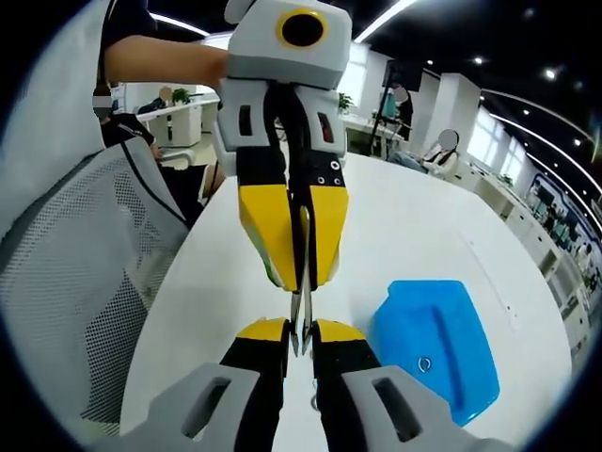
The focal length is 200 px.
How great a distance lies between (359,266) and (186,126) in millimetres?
3482

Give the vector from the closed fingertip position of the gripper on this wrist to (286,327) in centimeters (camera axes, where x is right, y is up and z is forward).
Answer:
(-1.2, 1.2, -3.2)

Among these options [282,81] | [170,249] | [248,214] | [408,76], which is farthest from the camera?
[408,76]

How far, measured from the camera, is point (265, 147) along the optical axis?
90 millimetres

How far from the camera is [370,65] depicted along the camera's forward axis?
2.97 meters

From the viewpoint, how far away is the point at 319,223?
89 millimetres

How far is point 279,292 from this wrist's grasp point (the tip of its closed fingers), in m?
0.09

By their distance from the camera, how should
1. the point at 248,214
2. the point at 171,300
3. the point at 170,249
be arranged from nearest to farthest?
the point at 248,214
the point at 171,300
the point at 170,249

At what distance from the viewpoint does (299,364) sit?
0.15m

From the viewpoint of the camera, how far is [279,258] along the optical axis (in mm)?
83

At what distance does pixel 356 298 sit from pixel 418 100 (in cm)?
490.2

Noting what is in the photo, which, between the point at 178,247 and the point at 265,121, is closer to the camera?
the point at 265,121

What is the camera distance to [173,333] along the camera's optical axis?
0.14 meters

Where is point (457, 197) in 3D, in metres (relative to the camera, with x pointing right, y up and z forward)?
(0.638, 0.138, 0.629)

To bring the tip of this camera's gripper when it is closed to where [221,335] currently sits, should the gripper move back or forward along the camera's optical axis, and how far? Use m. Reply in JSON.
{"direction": "forward", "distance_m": 0.033}

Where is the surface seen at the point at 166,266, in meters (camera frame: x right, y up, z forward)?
(-0.193, -0.051, 0.232)

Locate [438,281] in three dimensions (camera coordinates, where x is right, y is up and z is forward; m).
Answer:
(0.158, -0.058, 0.187)

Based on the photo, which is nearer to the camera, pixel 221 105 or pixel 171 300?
pixel 221 105

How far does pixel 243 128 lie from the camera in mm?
90

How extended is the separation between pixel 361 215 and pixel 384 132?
198.5cm

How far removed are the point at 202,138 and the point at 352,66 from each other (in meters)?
3.42

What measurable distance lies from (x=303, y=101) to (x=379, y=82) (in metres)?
4.64

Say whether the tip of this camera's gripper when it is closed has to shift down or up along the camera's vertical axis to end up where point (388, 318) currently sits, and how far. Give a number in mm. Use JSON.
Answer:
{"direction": "down", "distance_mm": 25}

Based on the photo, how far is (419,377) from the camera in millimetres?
139

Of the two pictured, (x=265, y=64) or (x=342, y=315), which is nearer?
(x=265, y=64)

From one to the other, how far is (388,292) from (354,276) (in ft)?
0.24

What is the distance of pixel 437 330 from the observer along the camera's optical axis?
0.18 m
